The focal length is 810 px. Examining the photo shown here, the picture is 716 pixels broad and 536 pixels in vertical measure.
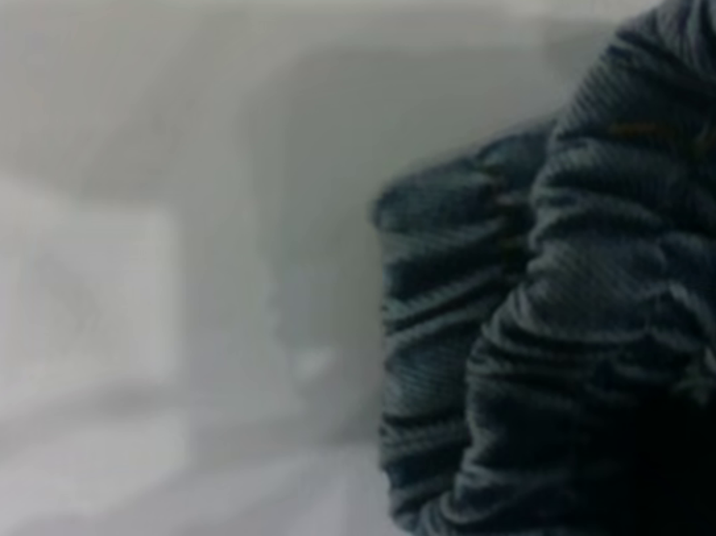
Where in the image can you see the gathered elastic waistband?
(594, 341)

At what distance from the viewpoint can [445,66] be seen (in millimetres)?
229

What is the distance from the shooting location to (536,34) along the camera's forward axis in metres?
0.23

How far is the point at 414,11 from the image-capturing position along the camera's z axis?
22.8 cm

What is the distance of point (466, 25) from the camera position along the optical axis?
0.754 feet

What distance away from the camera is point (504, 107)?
0.756 feet
